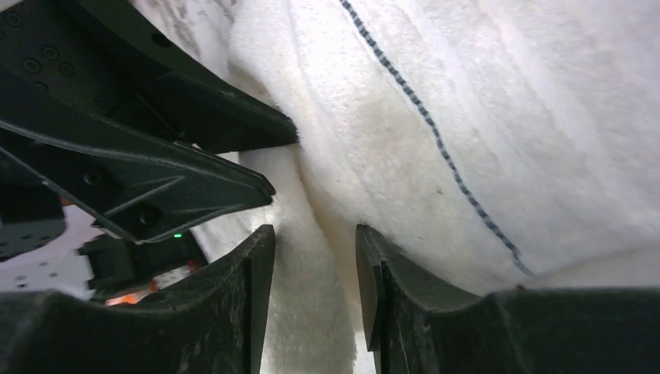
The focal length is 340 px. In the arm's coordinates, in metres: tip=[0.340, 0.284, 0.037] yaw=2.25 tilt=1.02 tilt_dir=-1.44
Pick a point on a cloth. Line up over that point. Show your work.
Cloth: at (471, 107)
Spot straight below the gripper: (337, 223)
Gap right in the picture ≈ 0.055 m
Gap up in the picture ≈ 0.060 m
Picture right, in the arm's axes = (cos(yaw), sin(yaw)) = (cos(2.25), sin(2.25)) = (-0.628, 0.778)
Picture up, in the arm's axes = (-sin(yaw), cos(yaw)) = (-0.778, -0.628)
Move = gap right × picture right + gap up × picture up = 0.055 × (-0.628, 0.778) + 0.060 × (-0.778, -0.628) = (-0.081, 0.005) m
New position = tip + move = (0.340, 0.284) + (-0.081, 0.005) = (0.259, 0.289) m
Length of the move = √((-0.081)² + 0.005²) = 0.081 m
Lined up before the move (within 0.02 m)? 0.081 ≥ 0.02, so no
